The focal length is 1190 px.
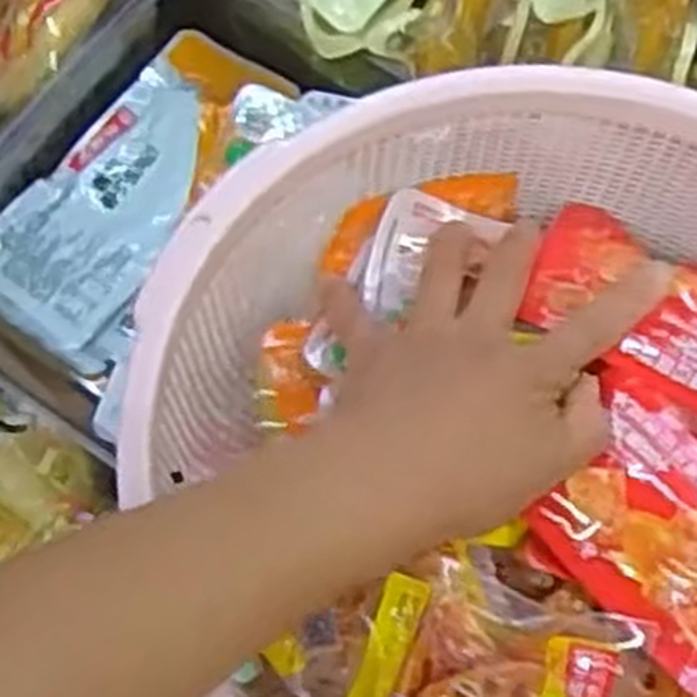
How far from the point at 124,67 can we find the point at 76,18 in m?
0.085

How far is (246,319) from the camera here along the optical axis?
0.552 m

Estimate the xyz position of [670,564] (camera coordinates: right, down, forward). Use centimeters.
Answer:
(11.7, 8.0, 45.2)

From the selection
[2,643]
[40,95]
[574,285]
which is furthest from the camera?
[40,95]

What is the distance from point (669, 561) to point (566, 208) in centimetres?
16.8

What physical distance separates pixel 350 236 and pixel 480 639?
183 mm

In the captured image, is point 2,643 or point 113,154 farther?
point 113,154

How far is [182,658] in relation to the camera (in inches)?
12.60

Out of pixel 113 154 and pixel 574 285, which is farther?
pixel 113 154

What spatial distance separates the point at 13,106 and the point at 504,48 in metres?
0.241

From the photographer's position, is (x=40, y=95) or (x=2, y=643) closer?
(x=2, y=643)

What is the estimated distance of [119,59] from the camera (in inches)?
25.05

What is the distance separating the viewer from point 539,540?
1.527ft

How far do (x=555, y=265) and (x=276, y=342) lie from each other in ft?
0.400

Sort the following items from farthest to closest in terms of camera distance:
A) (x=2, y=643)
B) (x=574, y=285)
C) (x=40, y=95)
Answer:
(x=40, y=95) > (x=574, y=285) > (x=2, y=643)

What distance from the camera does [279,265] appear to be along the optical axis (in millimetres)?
577

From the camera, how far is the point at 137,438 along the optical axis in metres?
0.402

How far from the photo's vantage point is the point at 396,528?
38.2 cm

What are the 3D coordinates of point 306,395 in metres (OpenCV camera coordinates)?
(-0.018, 0.020, 0.500)

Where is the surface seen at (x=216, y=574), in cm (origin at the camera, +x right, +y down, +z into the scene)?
(-3.7, 6.4, 32.9)

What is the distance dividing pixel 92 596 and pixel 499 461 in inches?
6.44

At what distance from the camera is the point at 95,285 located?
22.80 inches

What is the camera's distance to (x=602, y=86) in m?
0.491
